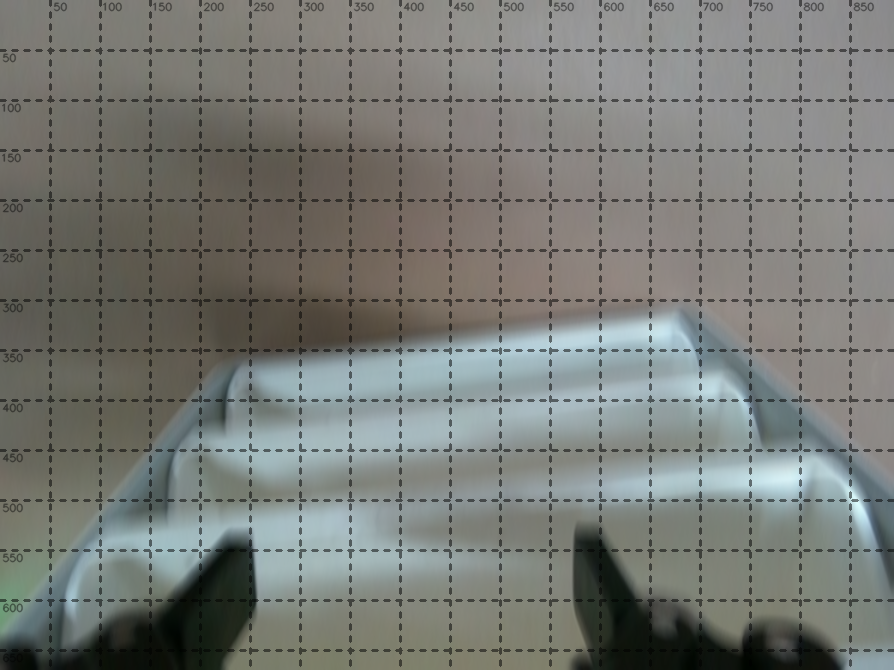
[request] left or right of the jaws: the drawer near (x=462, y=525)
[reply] right
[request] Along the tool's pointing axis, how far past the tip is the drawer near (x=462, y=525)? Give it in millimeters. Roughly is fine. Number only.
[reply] 12
